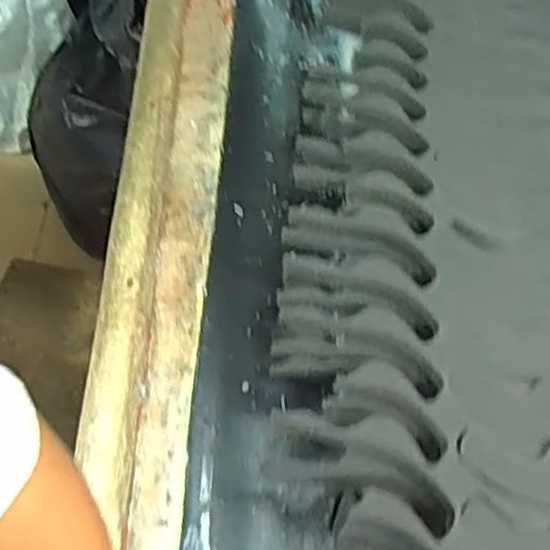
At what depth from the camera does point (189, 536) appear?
0.520 m

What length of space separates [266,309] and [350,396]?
0.536ft

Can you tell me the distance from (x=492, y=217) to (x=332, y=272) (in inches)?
6.35

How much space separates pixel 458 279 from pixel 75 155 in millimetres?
1216

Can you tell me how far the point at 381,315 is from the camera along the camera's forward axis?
1.894ft

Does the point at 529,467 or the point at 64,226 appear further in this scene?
the point at 64,226

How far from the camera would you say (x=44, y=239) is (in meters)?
1.739

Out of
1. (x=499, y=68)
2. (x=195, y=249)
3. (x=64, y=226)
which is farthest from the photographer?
(x=64, y=226)

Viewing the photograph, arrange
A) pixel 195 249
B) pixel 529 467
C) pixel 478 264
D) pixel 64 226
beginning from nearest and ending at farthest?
pixel 529 467 → pixel 478 264 → pixel 195 249 → pixel 64 226

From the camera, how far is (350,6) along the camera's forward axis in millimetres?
849

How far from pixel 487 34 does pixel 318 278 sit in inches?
15.52

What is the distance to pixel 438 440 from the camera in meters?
0.502

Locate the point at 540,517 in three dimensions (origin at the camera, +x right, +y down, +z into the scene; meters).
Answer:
(0.186, 0.169, 0.479)

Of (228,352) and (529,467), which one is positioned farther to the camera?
(228,352)

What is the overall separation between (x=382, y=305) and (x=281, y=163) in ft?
0.915

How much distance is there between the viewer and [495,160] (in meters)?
0.689

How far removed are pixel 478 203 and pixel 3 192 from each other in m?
1.425

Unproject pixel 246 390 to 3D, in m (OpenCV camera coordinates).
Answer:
(-0.025, 0.100, 0.608)

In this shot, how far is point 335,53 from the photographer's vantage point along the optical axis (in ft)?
2.980

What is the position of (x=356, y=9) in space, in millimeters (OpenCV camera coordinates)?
(94, -307, 844)

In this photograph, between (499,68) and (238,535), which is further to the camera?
(499,68)

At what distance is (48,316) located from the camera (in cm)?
158.6

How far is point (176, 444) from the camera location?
568 millimetres
